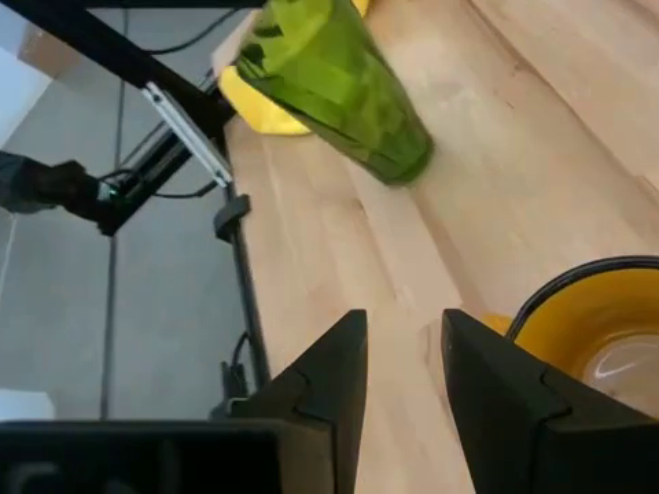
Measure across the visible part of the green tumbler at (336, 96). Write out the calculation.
Physical span ≈ 7.2 cm
Opposite edges: (313, 129), (374, 45)
Span in pixels = √((374 - 313)² + (129 - 45)²) = 104 px
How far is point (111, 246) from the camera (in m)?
2.602
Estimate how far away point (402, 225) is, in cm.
38.3
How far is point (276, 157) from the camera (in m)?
0.524
